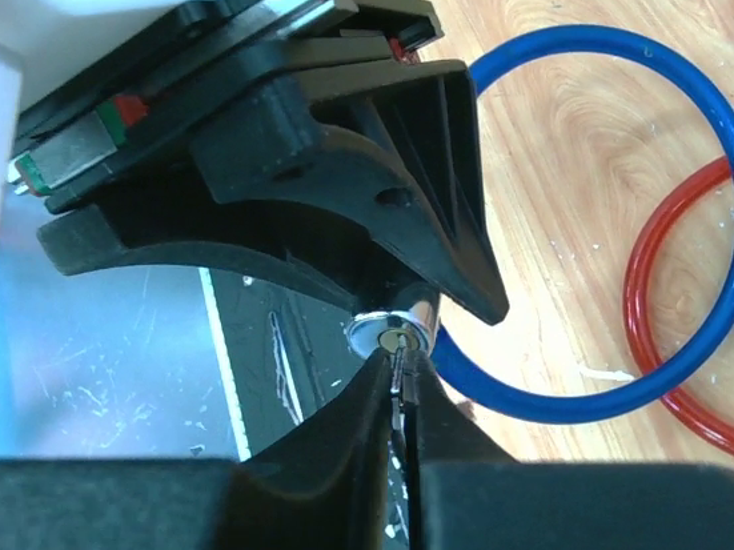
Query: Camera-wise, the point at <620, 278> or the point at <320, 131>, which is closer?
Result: The point at <320, 131>.
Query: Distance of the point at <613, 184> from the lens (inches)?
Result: 12.8 in.
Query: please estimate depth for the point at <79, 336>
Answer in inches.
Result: 23.1 in.
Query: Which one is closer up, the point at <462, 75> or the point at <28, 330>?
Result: The point at <462, 75>.
